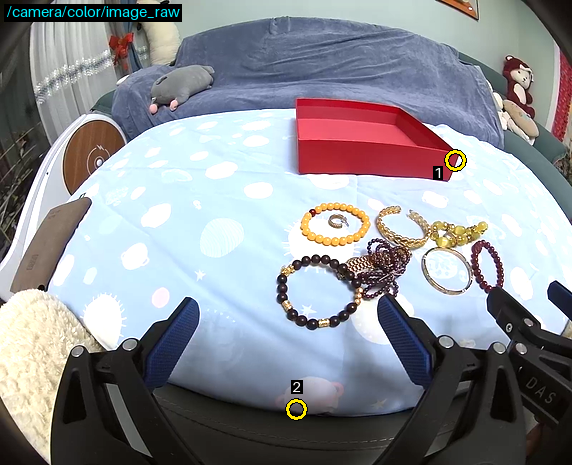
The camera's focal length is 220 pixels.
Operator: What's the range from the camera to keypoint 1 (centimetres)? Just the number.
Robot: 23.8
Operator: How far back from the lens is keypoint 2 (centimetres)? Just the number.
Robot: 10.8
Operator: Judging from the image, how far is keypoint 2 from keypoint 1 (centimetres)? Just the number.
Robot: 35.0
